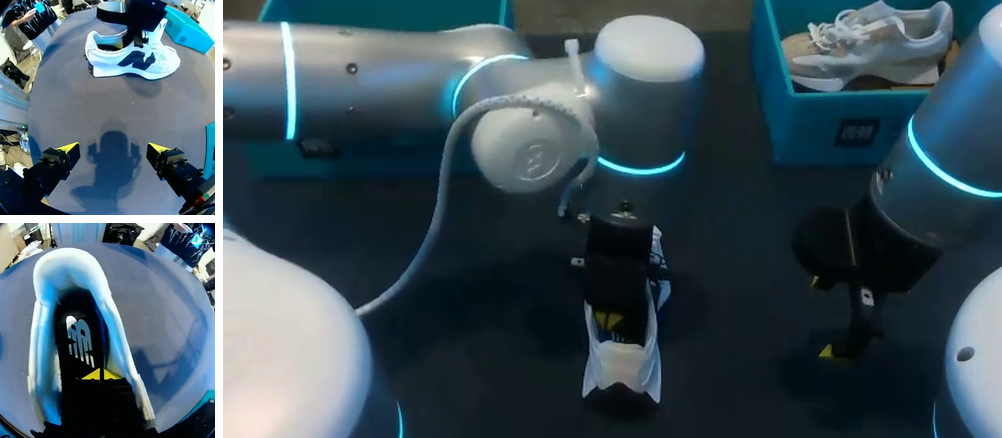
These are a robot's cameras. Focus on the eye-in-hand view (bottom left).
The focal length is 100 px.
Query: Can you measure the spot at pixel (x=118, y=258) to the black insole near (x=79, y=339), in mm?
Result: Close to 234 mm.
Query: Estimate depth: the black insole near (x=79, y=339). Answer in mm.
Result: Close to 106 mm.
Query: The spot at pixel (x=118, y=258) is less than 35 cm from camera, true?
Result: yes
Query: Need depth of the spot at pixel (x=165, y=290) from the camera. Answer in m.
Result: I'd say 0.203 m.
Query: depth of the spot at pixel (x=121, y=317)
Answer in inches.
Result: The depth is 6.4 in.
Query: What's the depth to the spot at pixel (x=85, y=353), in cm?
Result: It's 10.6 cm away.
